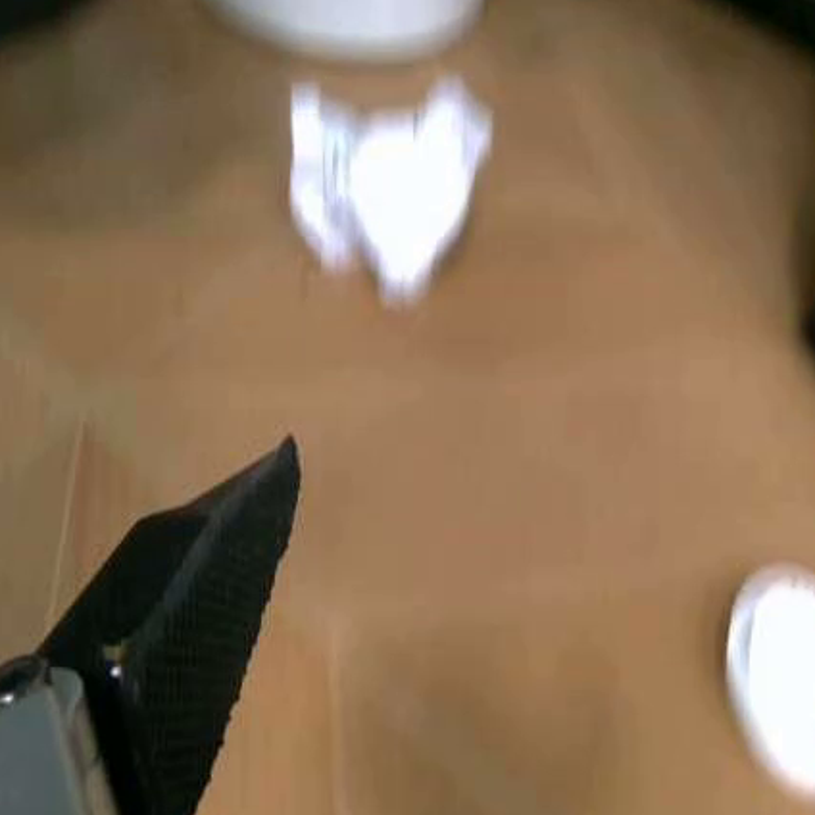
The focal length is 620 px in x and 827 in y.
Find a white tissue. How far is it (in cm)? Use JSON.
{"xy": [383, 181], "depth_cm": 44.8}
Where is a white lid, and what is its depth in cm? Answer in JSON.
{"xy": [802, 671], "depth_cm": 35.8}
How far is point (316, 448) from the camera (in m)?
0.389
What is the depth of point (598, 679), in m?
0.349
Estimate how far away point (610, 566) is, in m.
0.383
